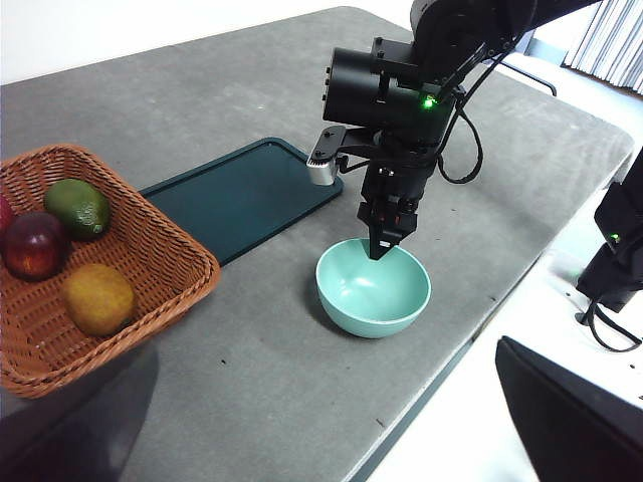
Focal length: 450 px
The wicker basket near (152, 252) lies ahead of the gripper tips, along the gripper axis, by 35 centimetres.
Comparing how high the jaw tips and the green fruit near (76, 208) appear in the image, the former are lower.
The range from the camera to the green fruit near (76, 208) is 48 centimetres.
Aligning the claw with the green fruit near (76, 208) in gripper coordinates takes 27 centimetres to the left and 6 centimetres down.
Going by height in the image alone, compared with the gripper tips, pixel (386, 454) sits lower.
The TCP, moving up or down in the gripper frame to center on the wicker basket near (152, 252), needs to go 11 centimetres down.
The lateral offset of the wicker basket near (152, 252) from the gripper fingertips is 19 centimetres to the left.
